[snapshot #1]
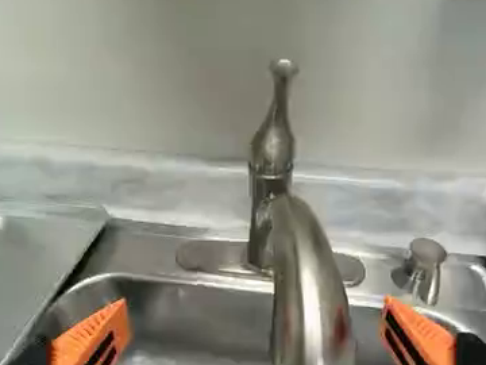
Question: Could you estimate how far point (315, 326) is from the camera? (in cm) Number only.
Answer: 16.6

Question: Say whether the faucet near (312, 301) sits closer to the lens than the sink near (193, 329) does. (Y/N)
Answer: Y

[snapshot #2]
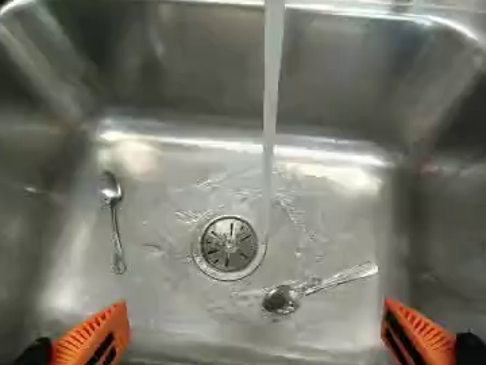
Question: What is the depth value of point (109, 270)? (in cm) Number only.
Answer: 46.7

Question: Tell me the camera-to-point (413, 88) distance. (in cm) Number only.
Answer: 39.0

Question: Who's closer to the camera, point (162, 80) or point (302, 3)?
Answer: point (302, 3)

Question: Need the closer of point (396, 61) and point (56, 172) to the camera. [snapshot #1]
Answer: point (396, 61)

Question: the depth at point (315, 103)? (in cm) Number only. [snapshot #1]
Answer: 40.7

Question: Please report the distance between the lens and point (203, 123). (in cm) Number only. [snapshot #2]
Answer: 51.1

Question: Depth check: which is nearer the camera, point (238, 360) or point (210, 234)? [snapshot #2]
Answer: point (238, 360)

